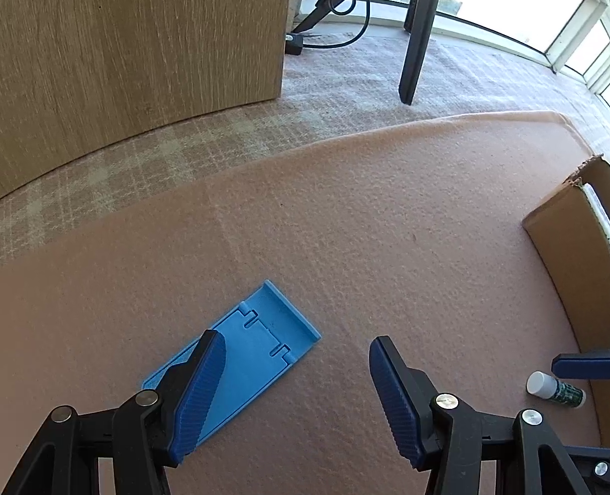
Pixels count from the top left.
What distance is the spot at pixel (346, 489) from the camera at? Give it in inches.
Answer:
4.3
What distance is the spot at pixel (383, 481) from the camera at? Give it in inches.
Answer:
4.4
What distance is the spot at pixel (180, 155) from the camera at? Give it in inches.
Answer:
6.6
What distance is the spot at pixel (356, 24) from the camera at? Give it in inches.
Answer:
11.8
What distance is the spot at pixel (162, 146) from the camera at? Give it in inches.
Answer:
6.6
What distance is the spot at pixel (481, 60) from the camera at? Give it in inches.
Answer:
14.5
